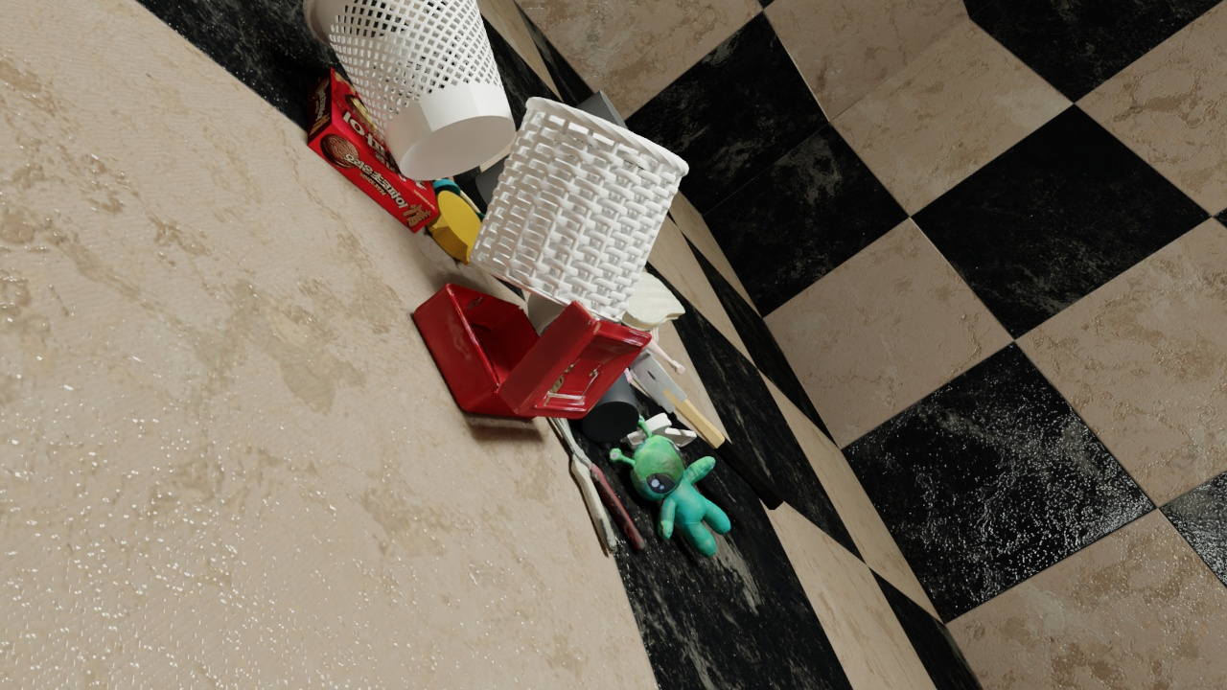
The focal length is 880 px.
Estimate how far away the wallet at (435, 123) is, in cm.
116.2
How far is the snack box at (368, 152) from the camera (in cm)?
98.0
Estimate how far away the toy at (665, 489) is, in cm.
109.3
